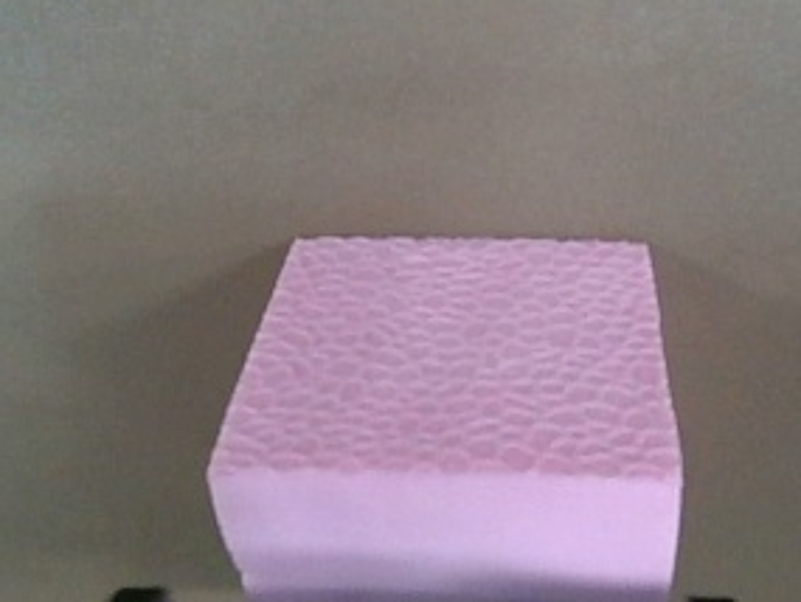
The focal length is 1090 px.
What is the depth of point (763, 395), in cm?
20.6
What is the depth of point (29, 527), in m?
0.226
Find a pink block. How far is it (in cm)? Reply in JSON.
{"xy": [445, 462], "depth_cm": 13.5}
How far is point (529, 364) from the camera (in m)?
0.154
